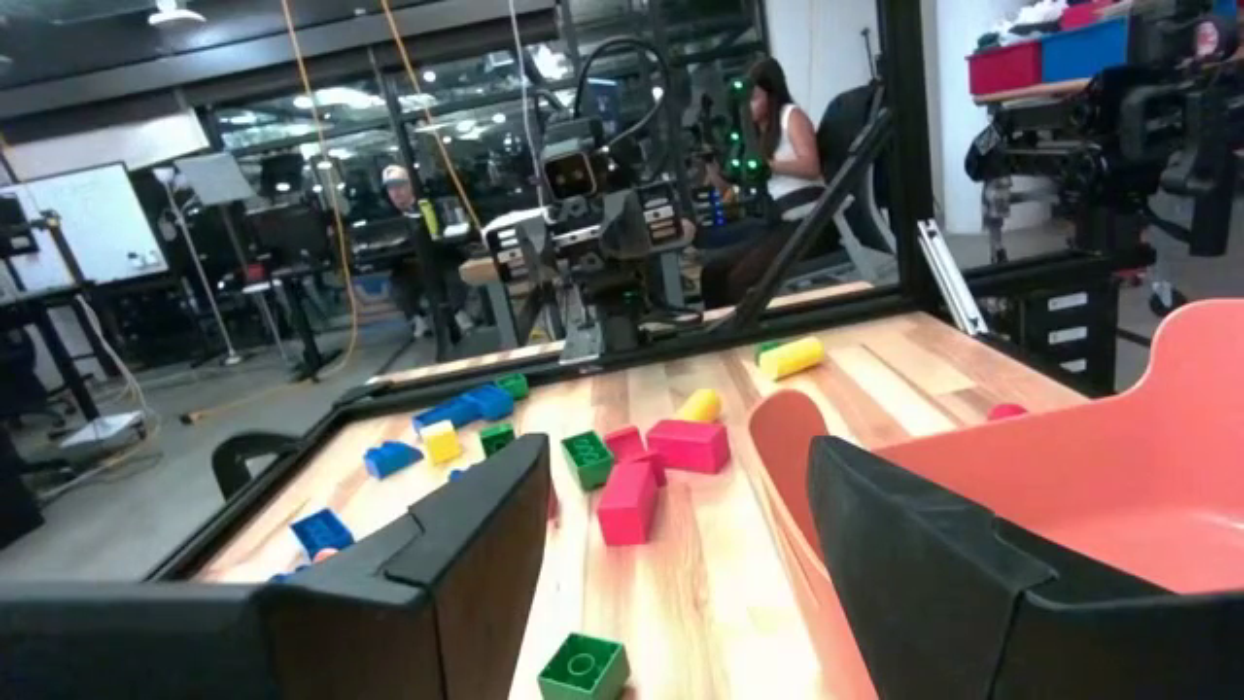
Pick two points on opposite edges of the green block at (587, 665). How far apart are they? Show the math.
Physical size ≈ 4.1 cm
Edge pixels: (545, 665), (628, 665)
Apparent size = 628 − 545 = 83 px
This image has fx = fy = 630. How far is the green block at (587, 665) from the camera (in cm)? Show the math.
Depth = focal length × physical size ÷ apparent size = 630 × 4.1 ÷ 83 = 31.1 cm
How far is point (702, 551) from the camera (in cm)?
39.9
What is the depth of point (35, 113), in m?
4.159
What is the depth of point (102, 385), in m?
4.514
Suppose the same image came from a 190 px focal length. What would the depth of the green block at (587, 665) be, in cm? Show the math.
Depth = focal length × physical size ÷ apparent size = 190 × 4.1 ÷ 83 = 9.4 cm
